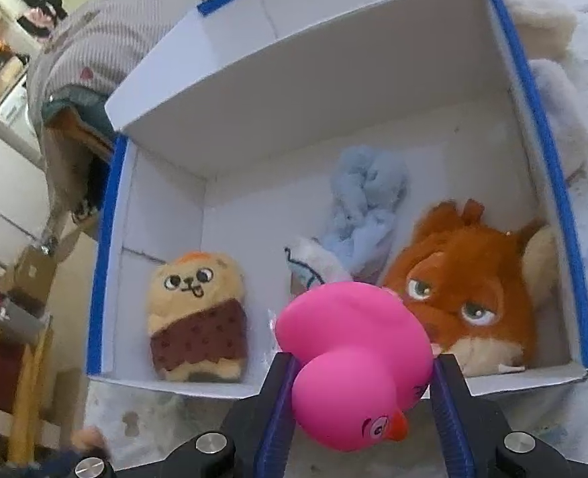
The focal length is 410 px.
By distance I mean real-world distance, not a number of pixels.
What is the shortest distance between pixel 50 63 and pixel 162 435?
849mm

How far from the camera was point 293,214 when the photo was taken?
0.366 m

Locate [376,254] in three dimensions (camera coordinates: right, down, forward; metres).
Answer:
(0.057, 0.010, 0.280)

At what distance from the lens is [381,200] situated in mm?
284

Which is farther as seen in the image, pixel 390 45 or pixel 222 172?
pixel 222 172

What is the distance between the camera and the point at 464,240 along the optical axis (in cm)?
23.4

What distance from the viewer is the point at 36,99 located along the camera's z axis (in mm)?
774

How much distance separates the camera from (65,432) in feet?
4.311

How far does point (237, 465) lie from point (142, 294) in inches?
11.99

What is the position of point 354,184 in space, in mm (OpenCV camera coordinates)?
(42, -38, 285)

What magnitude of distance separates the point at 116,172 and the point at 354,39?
23.5cm

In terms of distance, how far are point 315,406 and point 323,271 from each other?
0.589ft

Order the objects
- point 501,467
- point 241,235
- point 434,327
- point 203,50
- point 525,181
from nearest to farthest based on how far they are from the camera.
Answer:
point 501,467
point 434,327
point 525,181
point 241,235
point 203,50

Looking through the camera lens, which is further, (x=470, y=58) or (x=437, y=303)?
(x=470, y=58)

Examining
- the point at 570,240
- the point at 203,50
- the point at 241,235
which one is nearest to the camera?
the point at 570,240

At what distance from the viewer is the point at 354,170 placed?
0.288 m

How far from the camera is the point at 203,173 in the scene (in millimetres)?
436

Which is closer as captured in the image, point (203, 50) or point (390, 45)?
point (390, 45)

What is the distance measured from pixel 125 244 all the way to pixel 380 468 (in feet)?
0.898

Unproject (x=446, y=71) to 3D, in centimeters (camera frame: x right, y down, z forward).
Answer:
(10.9, -12.8, 27.6)

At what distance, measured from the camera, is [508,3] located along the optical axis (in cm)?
27.9

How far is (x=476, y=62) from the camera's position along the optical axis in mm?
263

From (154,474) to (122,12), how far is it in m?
0.823
